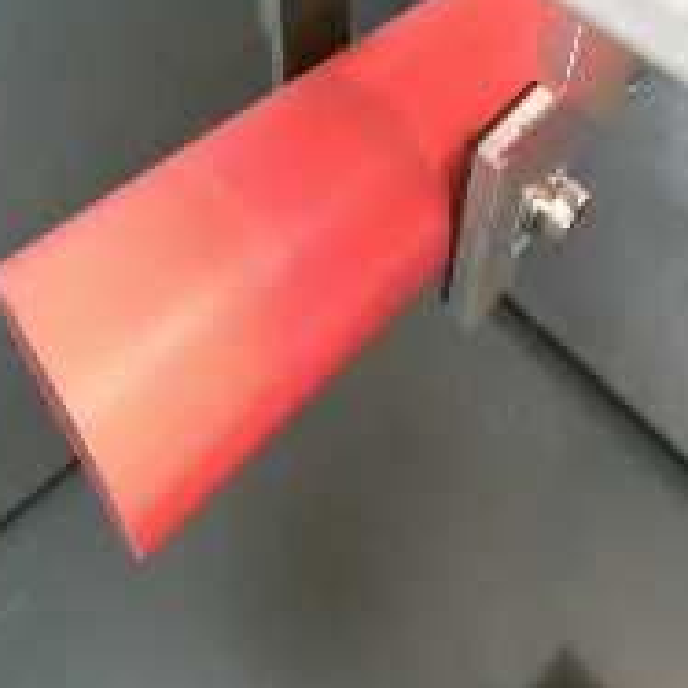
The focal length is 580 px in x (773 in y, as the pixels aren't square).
**Of point column 101, row 16 and point column 171, row 502, which is a longer way from the camera?**
Point column 101, row 16.

**What depth would a depth sensor at the camera report for point column 318, row 461, in inches?**
Around 11.8 inches.

**What distance separates point column 432, row 373 from the camera, in inches?**
Around 12.9 inches.

**Using depth, how far is point column 667, row 237 from point column 432, row 373, in inches?**
Around 5.4 inches.

**distance from camera to point column 667, row 237, in inches?**
Around 12.0 inches.

**distance camera point column 369, row 156
(in inches)**
Around 4.9 inches.

**How far is point column 616, row 274 from me, looking through this camera, in inches?**
Around 12.4 inches.

